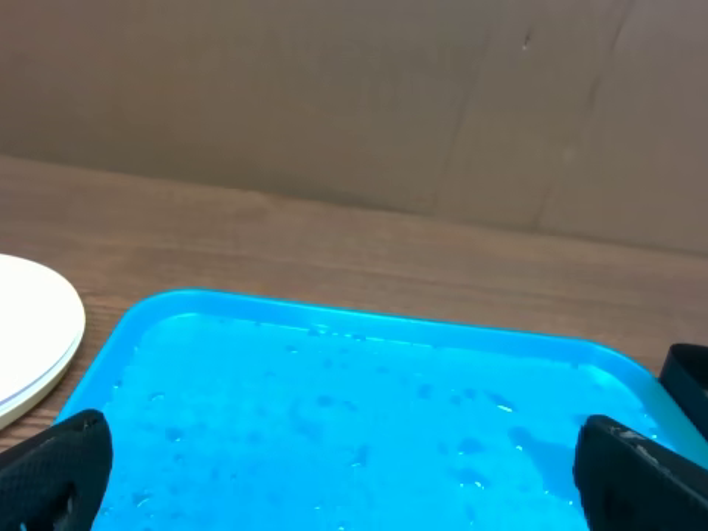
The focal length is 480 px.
Query: Estimate the true distance between the spot at pixel [493, 201] and the spot at pixel [43, 488].
Result: Straight-line distance, the spot at pixel [493, 201] to the spot at pixel [43, 488]: 61.0 centimeters.
Query: How far away does the spot at pixel [43, 488] sit from the point where this was shot?
Result: The photo places the spot at pixel [43, 488] at a depth of 7.3 centimeters.
Query: Find the depth of the spot at pixel [531, 255].
Result: From the lens, the spot at pixel [531, 255] is about 58.0 centimeters away.
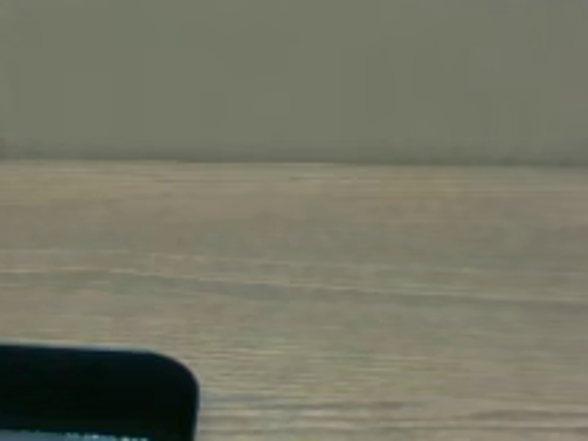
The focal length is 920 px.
Query: Estimate the true distance between the spot at pixel [521, 352] and the spot at pixel [181, 198].
Result: Straight-line distance, the spot at pixel [521, 352] to the spot at pixel [181, 198]: 22.9 centimeters.
Query: How far away does the spot at pixel [46, 332] sit from the point where this was shot?
Result: The photo places the spot at pixel [46, 332] at a depth of 44.1 centimeters.
Query: Find the depth of the spot at pixel [52, 405].
Result: From the lens, the spot at pixel [52, 405] is about 36.5 centimeters away.
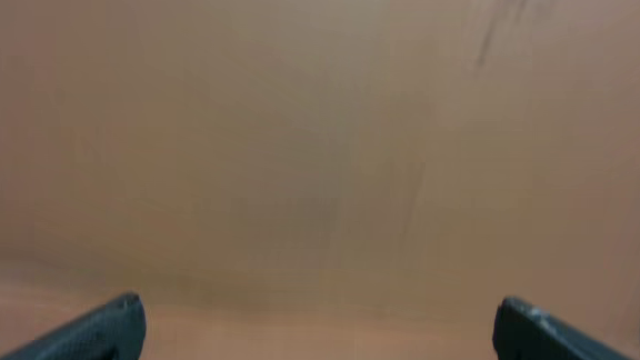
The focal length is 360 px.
Query: Estimate the true distance between the spot at pixel [319, 359] and the spot at pixel [426, 333].
Result: Straight-line distance, the spot at pixel [319, 359] to the spot at pixel [426, 333]: 22.9 centimeters.
Query: How far away does the spot at pixel [325, 158] sit from the point where this was shot?
Result: The photo places the spot at pixel [325, 158] at a depth of 61.8 centimeters.
Query: Find the depth of the spot at pixel [319, 359].
Result: From the lens, the spot at pixel [319, 359] is about 55.3 centimeters away.
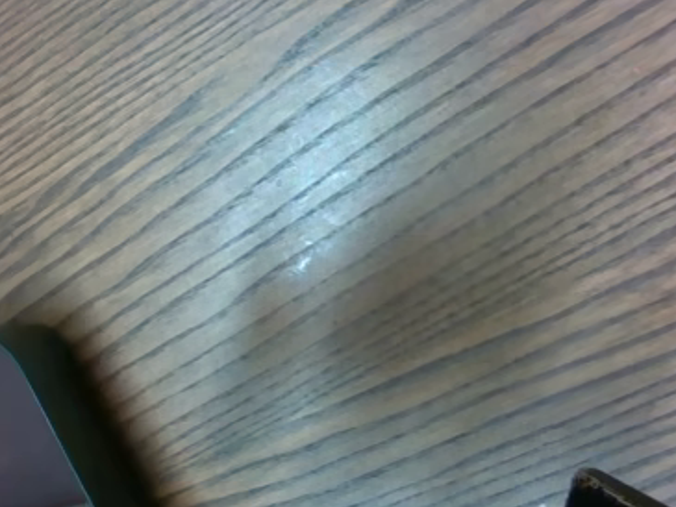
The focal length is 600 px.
Query: Estimate the true distance between the spot at pixel [363, 328] and the spot at pixel [606, 65].
Result: Straight-line distance, the spot at pixel [363, 328] to the spot at pixel [606, 65]: 11.6 centimeters.
Query: How far away does the spot at pixel [378, 356] sit from the point where this was shot?
Result: The photo places the spot at pixel [378, 356] at a depth of 21.4 centimeters.
Query: Find the depth of the spot at pixel [378, 456].
Result: From the lens, the spot at pixel [378, 456] is about 21.7 centimeters away.
